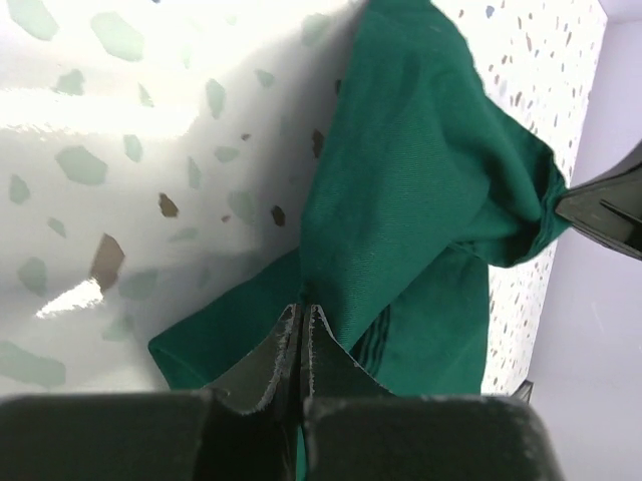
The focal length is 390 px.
Q1. Is point [558, 142] less than 1400 mm from the camera? Yes or no?
A1. Yes.

Q2. Give me the range from the camera to point [602, 35].
A2. Looks like 668 mm.

Q3. depth from camera for point [199, 218]
A3. 186 mm, roughly.

Q4. How much distance separates the camera from point [593, 106]?
A4. The camera is 720 mm from point [593, 106].

Q5. From the camera, how far is point [254, 275]?
A5. Close to 219 mm.

Q6. What is the distance between the camera and point [413, 82]?
A6. Around 197 mm.

Q7. Where along the depth axis is point [34, 381], counting from the camera?
A7. Point [34, 381] sits about 149 mm away.

